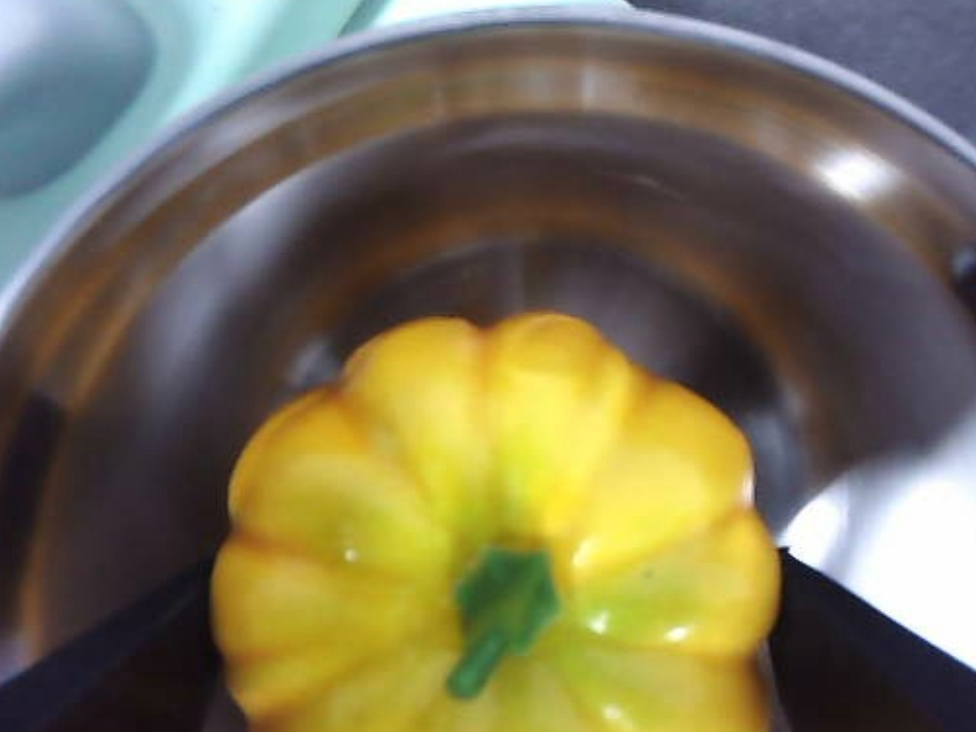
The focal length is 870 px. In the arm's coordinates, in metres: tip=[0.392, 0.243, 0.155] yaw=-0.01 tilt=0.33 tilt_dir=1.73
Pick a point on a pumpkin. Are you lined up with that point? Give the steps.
Pumpkin: pixel (441, 457)
Going straight down, the gripper lands at: (499, 584)
Offset right in the picture ~ -0.006 m
Offset up in the picture ~ 0.022 m
Picture right, in the arm's axes = (cos(yaw), sin(yaw)) = (cos(-0.01), sin(-0.01)) = (1.000, -0.010)
Picture up, in the arm's axes = (-sin(yaw), cos(yaw)) = (0.010, 1.000)
Move = offset right * picture right + offset up * picture up = -0.006 * (1.000, -0.010) + 0.022 * (0.010, 1.000) = (-0.006, 0.022) m
Goal = tip + move = (0.392, 0.243) + (-0.006, 0.022) = (0.386, 0.265) m
Length of the move = sqrt((-0.006)**2 + 0.022**2) = 0.023 m
Lined up (within 0.02 m)? 0.023 >= 0.02, so no
